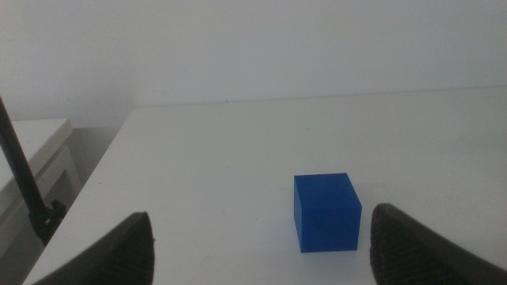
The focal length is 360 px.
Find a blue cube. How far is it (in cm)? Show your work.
Pixel: (328, 207)
Opposite edges: (326, 174), (329, 250)
Size in the image = √((329 − 326)² + (250 − 174)²) = 76 px
Actual size ≈ 6.7 cm
Distance = focal length × actual size ÷ size in the image = 360 × 6.7 ÷ 76 = 31.7 cm
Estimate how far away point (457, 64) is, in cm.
61.0
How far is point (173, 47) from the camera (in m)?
0.581
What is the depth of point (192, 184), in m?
0.424
